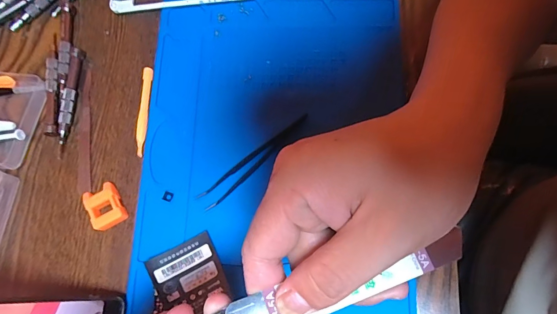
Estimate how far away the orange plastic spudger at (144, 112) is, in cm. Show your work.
Edges: (148, 67), (138, 156)
Actual size parallel to the image plane ~ 8.1 cm
Size in the image = sqrt((148 - 138)**2 + (156 - 67)**2) = 90 px
Focal length ~ 340 px
Distance = focal length * actual size / size in the image = 340 * 8.1 / 90 = 30.6 cm
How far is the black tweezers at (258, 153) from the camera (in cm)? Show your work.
Edges: (205, 196), (306, 113)
Actual size parallel to the image plane ~ 11.1 cm
Size in the image = sqrt((306 - 205)**2 + (196 - 113)**2) = 131 px
Distance = focal length * actual size / size in the image = 340 * 11.1 / 131 = 28.8 cm
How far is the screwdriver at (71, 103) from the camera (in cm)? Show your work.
Edges: (79, 49), (61, 148)
Actual size parallel to the image plane ~ 9.1 cm
Size in the image = sqrt((79 - 61)**2 + (148 - 49)**2) = 101 px
Distance = focal length * actual size / size in the image = 340 * 9.1 / 101 = 30.6 cm
